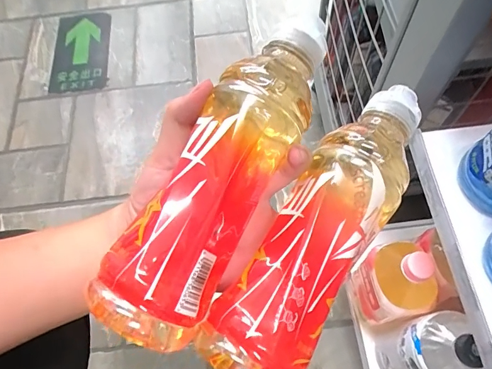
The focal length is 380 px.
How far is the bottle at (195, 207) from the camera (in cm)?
23.8
